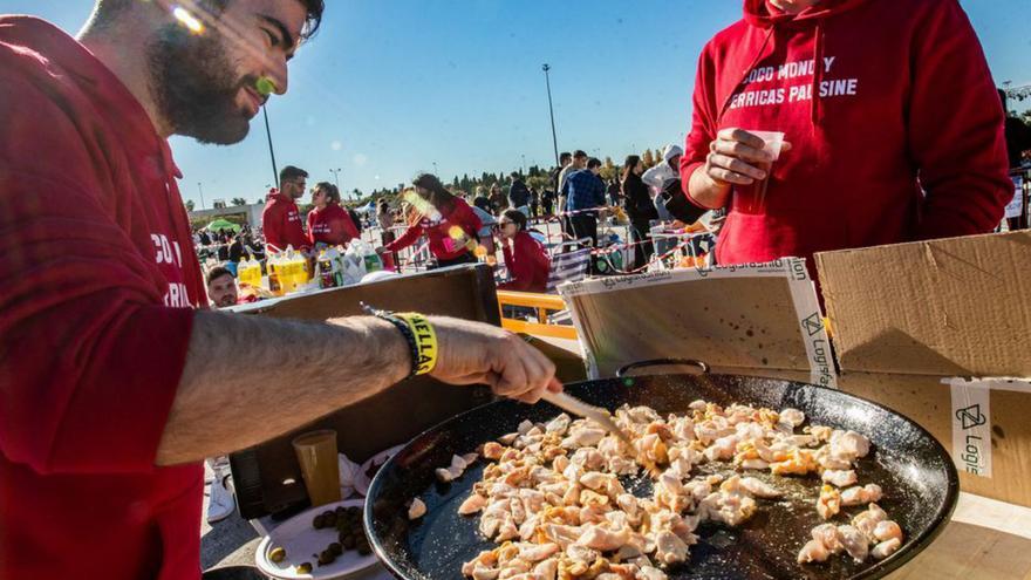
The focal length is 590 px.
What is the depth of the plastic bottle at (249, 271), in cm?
474.6
